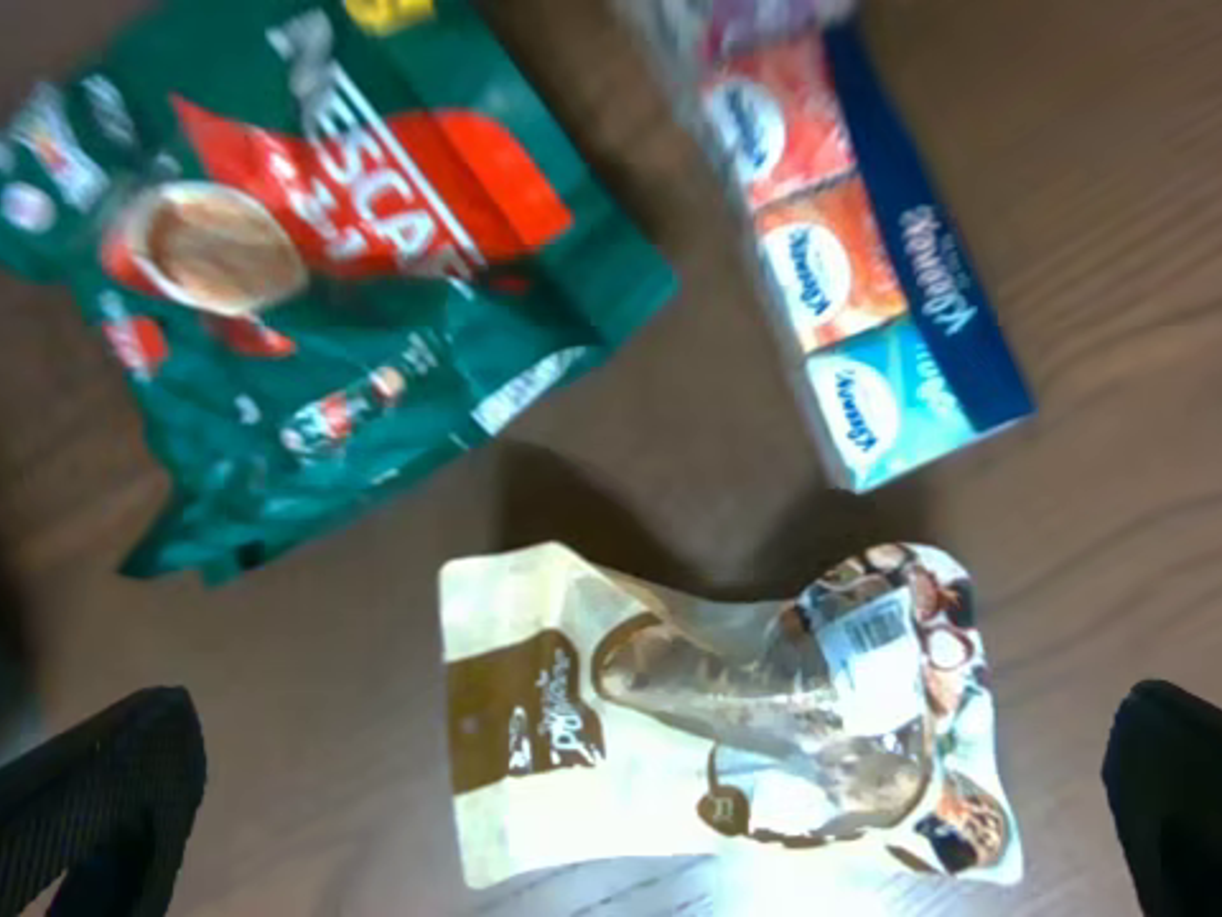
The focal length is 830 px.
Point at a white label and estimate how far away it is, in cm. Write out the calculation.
Position in the image: (805, 253)
Edge pixels: (791, 225), (834, 317)
Size in pixels = sqrt((834 - 791)^2 + (317 - 225)^2) = 102 px
Real size ≈ 3.5 cm
Depth = focal length * real size / size in pixels = 830 * 3.5 / 102 = 28.5 cm
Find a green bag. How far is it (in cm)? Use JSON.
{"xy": [296, 187], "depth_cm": 29.7}
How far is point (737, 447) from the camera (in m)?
0.353
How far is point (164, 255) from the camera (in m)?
0.272
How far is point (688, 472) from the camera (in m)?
0.355
